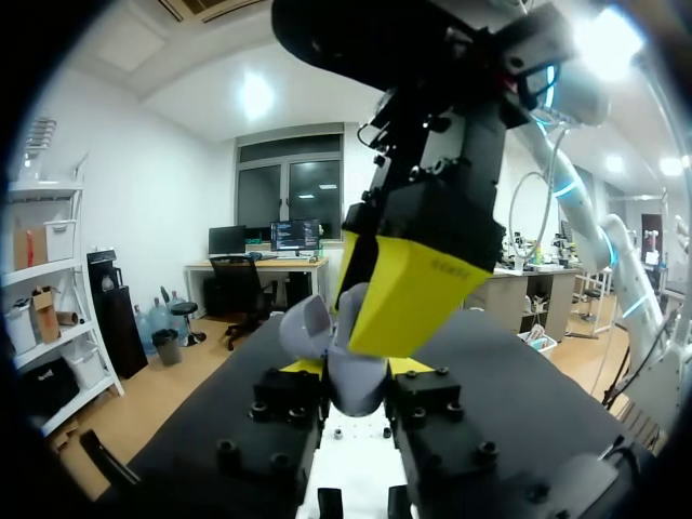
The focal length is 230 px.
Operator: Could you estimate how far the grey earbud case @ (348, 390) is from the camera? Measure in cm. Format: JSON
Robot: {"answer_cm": 8.3}
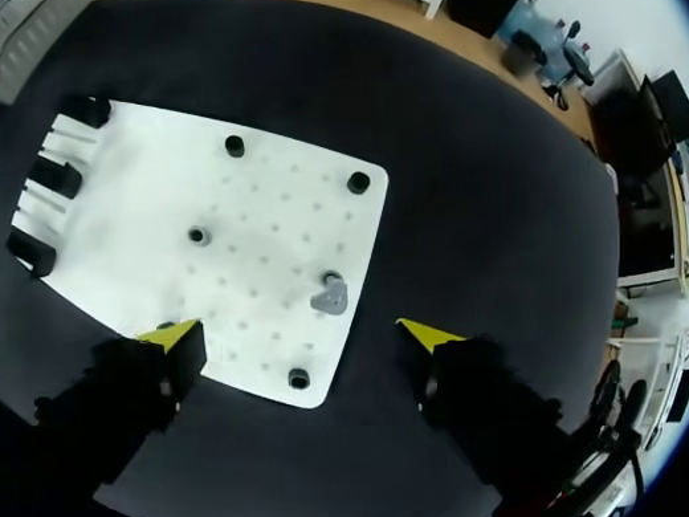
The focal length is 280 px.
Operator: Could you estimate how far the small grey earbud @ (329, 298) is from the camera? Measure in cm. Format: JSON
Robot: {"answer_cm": 13.0}
